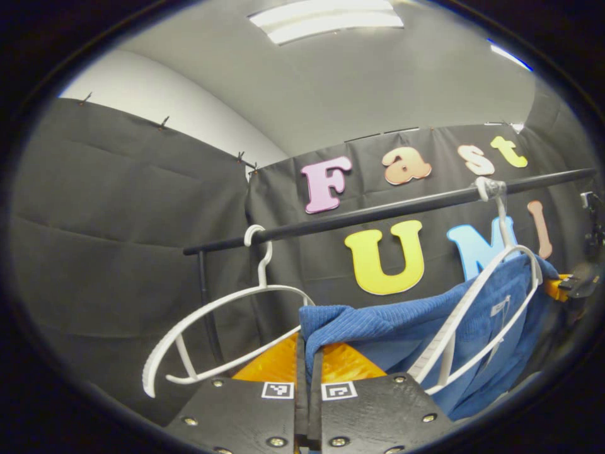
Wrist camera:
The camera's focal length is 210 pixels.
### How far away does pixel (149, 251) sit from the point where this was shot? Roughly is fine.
57 cm.

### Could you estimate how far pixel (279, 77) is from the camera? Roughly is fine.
138 cm.

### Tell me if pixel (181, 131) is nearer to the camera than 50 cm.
No.

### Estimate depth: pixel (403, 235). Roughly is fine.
75 cm.

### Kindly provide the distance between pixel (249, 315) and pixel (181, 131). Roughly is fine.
124 cm.

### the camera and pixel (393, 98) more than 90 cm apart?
Yes.

